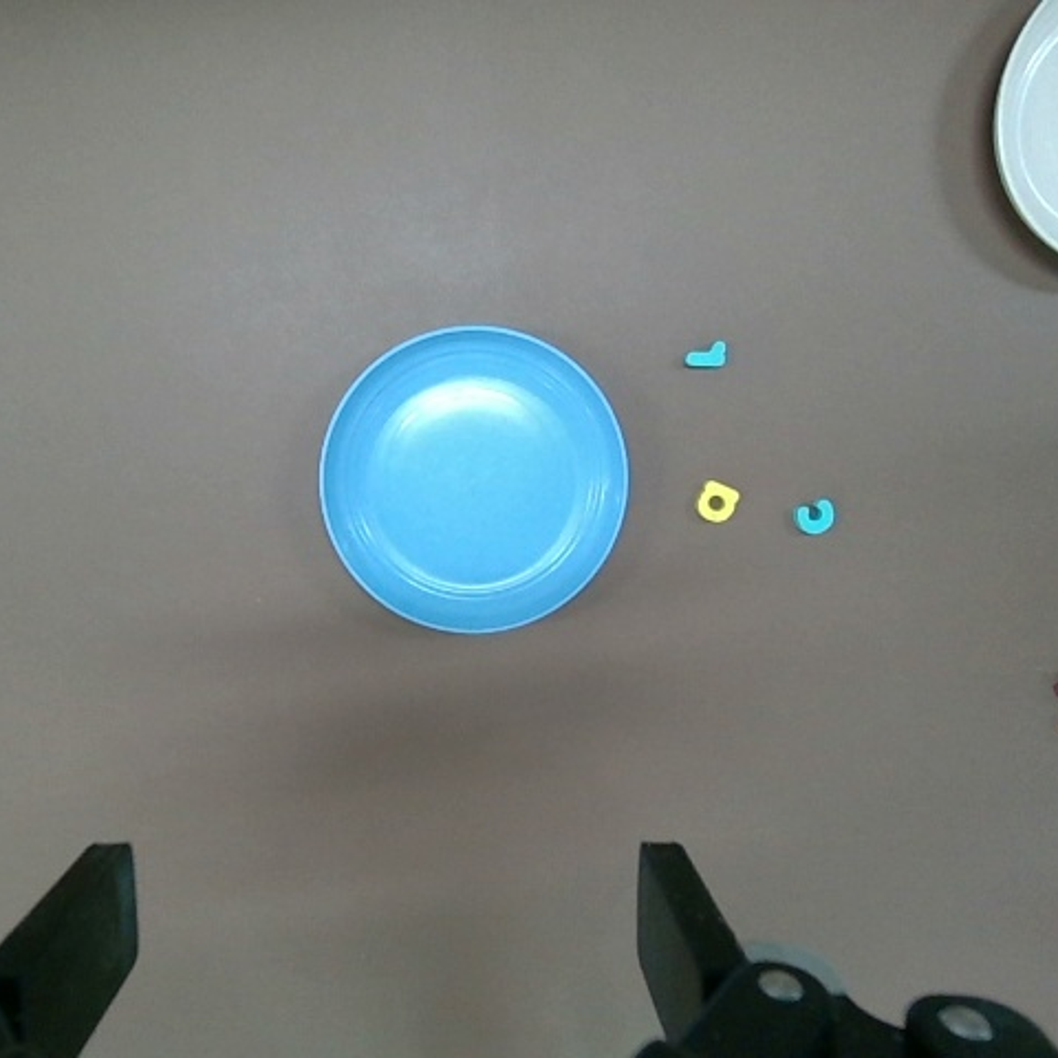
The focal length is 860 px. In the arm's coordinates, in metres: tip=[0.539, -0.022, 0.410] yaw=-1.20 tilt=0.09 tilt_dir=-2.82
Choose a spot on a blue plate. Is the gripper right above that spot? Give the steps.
Blue plate: at (472, 463)
Where the gripper would land: (430, 522)
Offset right in the picture: about 0.028 m
Offset up in the picture: about 0.037 m
Picture right, in the arm's axes = (cos(yaw), sin(yaw)) = (cos(-1.20), sin(-1.20)) = (0.362, -0.932)
Picture up, in the arm's axes = (-sin(yaw), cos(yaw)) = (0.932, 0.362)
Move = offset right * picture right + offset up * picture up = 0.028 * (0.362, -0.932) + 0.037 * (0.932, 0.362) = (0.045, -0.013) m
Target = tip + move = (0.539, -0.022) + (0.045, -0.013) = (0.584, -0.035) m
Length of the move = sqrt(0.045^2 + (-0.013)^2) = 0.047 m
Lined up (within 0.02 m)? 0.047 >= 0.02, so no
